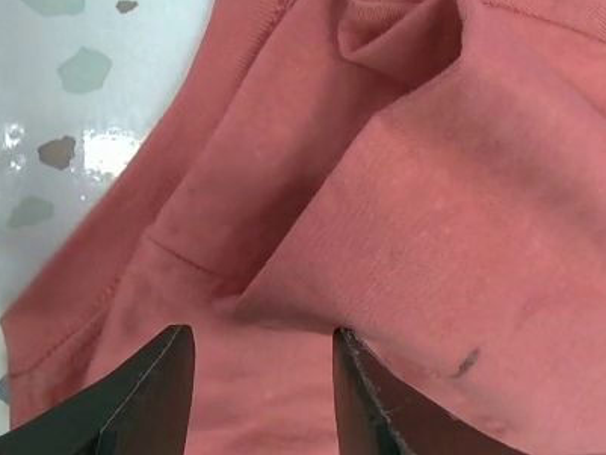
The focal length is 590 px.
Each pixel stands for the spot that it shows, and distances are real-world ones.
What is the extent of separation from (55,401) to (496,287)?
13.9 centimetres

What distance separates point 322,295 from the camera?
5.85 inches

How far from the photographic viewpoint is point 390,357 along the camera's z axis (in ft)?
0.541

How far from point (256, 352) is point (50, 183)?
77 millimetres

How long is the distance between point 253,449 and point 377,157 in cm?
11.2

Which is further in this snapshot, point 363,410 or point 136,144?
point 136,144

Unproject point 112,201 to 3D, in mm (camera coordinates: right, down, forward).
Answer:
(-54, -7, 165)

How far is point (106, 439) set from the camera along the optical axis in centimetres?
8.0

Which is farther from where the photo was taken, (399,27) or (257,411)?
(257,411)

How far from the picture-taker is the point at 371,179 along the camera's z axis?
0.454ft

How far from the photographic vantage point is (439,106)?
5.14 inches

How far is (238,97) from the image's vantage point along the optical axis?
0.153 meters

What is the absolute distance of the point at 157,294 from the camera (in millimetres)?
169

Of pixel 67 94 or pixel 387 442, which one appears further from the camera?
pixel 67 94

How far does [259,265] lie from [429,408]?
0.083 meters

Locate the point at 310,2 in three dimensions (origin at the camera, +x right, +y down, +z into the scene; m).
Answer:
(0.002, -0.056, 0.147)

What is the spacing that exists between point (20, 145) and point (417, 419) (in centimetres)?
12.7

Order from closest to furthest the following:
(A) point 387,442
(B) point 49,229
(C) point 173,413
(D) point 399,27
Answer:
(A) point 387,442 < (C) point 173,413 < (D) point 399,27 < (B) point 49,229

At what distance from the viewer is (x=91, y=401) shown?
0.094m

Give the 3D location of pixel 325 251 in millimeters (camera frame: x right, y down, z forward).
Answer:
(5, 6, 144)

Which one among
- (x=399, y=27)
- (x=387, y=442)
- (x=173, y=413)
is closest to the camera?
(x=387, y=442)

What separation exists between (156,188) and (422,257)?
7.5 cm

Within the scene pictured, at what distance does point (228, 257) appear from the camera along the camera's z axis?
16.7cm
